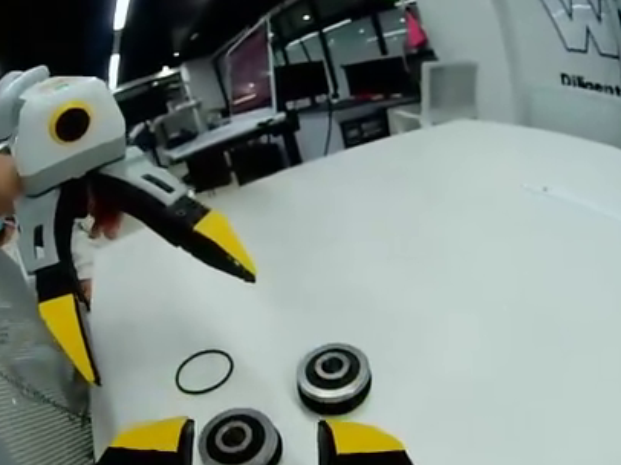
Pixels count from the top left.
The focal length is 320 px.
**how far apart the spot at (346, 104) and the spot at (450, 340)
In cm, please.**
~207.9 centimeters

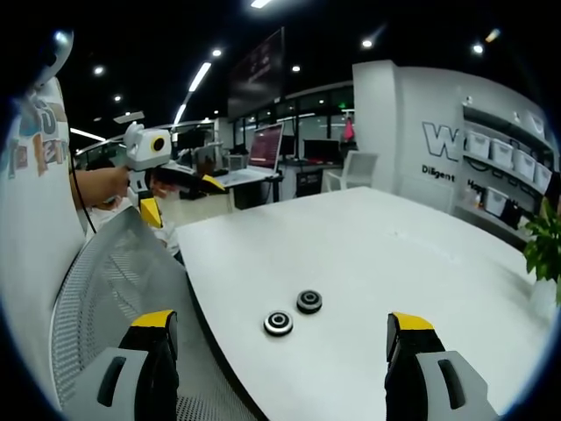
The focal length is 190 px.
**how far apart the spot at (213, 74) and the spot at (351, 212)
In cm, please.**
~341.3 centimeters

